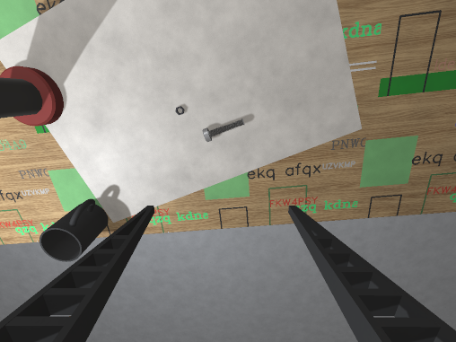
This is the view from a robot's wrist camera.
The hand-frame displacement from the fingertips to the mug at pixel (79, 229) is 239 millimetres left, 148 millimetres down and 181 millimetres forward.
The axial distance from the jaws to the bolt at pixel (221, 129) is 224 millimetres.
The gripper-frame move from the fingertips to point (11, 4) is 305 millimetres left, 191 millimetres up and 244 millimetres forward.
